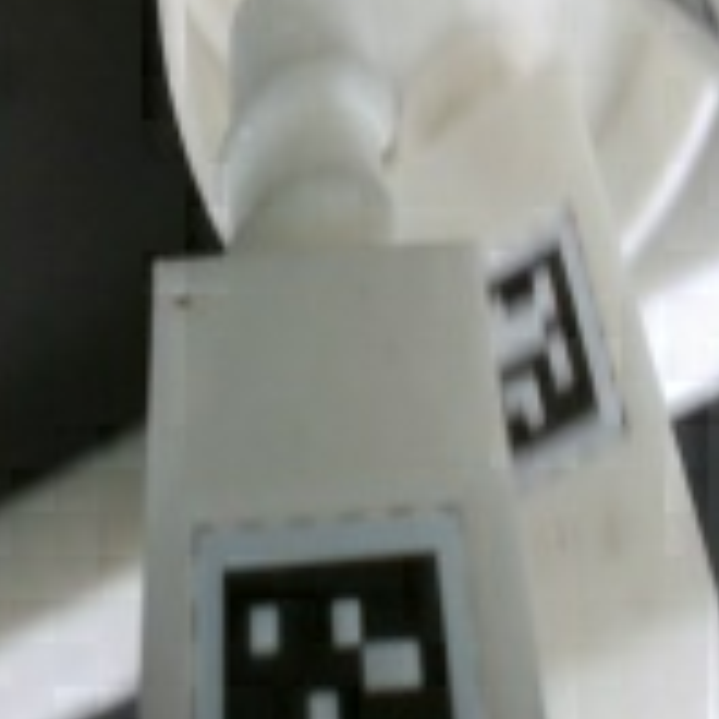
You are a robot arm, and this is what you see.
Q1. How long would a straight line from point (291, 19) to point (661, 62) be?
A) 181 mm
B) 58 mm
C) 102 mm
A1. C

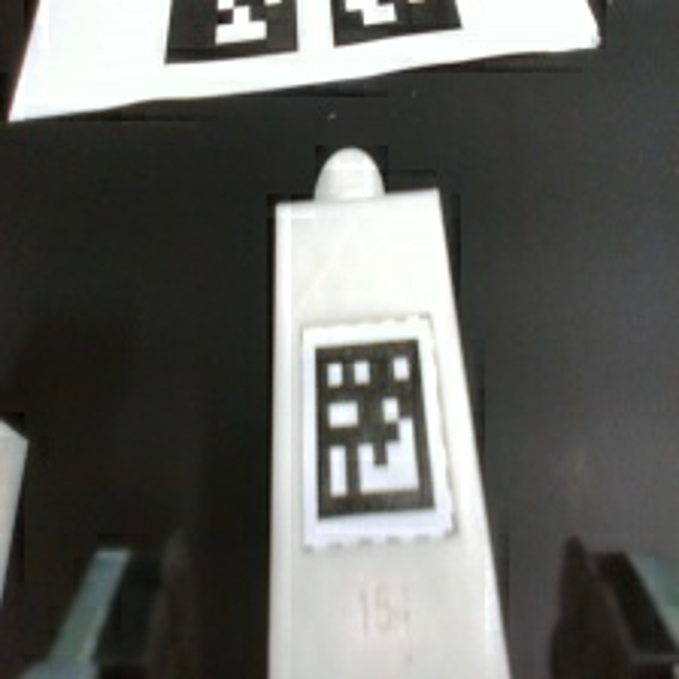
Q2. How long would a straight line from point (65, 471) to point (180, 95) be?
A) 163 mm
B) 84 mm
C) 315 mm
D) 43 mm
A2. B

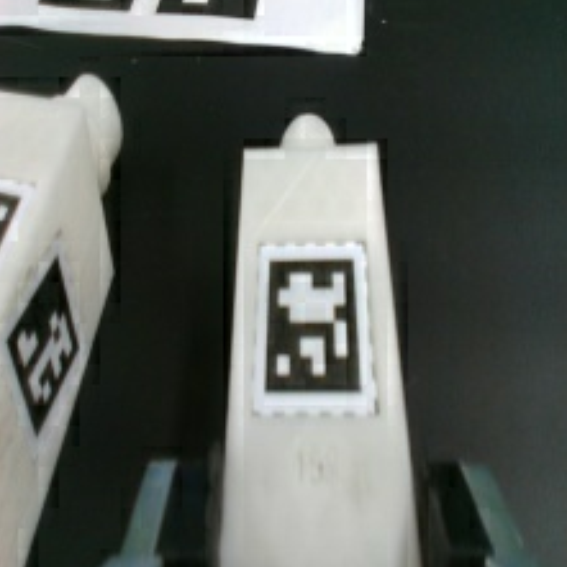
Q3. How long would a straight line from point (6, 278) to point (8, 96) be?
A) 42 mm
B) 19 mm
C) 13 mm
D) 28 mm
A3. A

